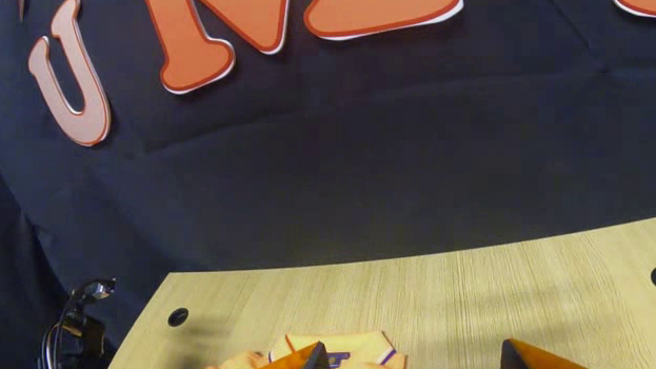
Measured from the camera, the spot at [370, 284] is 49.9 cm away.
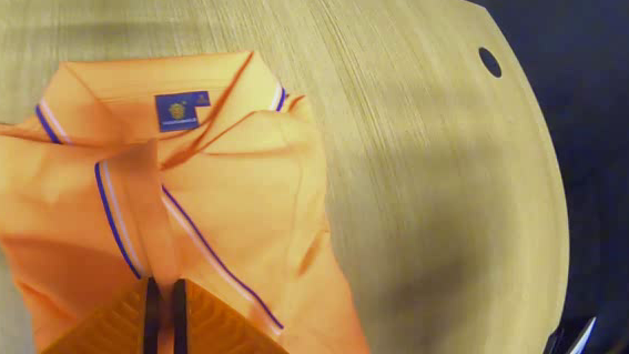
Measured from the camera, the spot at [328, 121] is 31.1 cm away.
